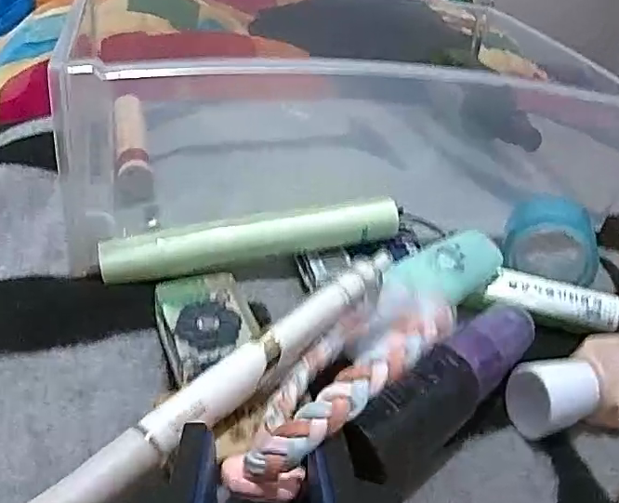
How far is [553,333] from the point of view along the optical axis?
19.5 centimetres

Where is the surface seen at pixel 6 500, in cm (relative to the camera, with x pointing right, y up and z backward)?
(-7.3, -6.0, -11.6)

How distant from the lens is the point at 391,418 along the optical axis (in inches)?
4.80

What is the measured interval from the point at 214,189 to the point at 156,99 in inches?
1.53

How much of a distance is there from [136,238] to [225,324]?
0.049 metres

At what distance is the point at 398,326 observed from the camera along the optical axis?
0.157 metres

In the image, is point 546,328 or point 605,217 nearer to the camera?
point 546,328

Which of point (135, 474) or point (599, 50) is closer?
point (135, 474)

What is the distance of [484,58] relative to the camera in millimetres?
353

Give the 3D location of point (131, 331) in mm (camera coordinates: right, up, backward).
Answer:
(-55, -24, -170)

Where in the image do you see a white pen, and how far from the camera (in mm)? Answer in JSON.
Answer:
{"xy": [191, 402], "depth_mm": 124}

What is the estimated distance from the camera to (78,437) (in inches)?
5.34

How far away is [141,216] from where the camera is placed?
0.186 meters

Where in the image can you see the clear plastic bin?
(359, 87)

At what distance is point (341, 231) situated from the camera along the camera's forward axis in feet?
0.657

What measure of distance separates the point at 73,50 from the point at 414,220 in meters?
0.142

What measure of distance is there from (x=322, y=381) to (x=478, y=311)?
81 millimetres

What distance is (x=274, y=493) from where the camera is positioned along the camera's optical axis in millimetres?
109

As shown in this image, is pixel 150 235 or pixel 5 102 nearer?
pixel 150 235
